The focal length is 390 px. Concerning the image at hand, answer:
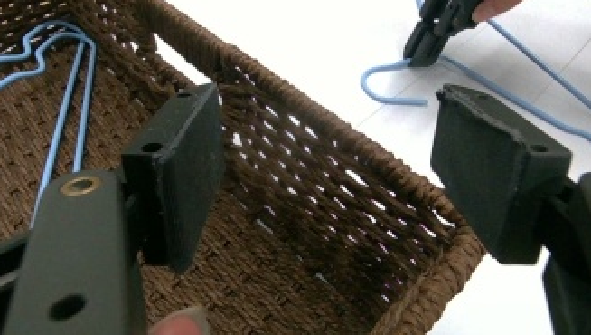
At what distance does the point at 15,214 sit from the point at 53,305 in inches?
9.77

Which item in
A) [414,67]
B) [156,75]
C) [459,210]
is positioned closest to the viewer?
[459,210]

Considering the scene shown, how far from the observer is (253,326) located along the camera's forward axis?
0.22 meters

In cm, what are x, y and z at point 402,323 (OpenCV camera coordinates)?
(3.1, 4.5, 11.6)

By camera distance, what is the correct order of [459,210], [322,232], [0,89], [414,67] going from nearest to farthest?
[459,210]
[322,232]
[0,89]
[414,67]

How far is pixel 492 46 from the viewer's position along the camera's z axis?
40.9 centimetres

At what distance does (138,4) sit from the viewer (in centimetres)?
23.9

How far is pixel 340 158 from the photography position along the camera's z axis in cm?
17.3

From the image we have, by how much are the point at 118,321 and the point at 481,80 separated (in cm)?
39.2

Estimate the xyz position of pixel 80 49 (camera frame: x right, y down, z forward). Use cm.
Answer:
(-19.0, -10.4, 34.2)

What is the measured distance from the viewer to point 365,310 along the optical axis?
0.23 m

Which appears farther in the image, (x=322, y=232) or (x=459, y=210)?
(x=322, y=232)

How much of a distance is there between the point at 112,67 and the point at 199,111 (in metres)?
0.28

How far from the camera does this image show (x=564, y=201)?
80 mm

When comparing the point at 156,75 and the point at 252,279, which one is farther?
the point at 156,75

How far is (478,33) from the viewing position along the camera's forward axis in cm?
42.3

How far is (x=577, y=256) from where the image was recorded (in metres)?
0.07

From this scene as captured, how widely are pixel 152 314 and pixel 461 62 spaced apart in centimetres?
35.2

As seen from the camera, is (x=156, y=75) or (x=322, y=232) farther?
(x=156, y=75)

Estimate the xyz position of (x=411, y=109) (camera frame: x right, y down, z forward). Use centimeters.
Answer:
(10.2, -5.1, 34.1)

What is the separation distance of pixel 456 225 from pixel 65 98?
11.83 inches

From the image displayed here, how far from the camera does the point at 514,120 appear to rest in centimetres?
8.7

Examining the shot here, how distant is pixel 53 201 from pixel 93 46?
12.91 inches
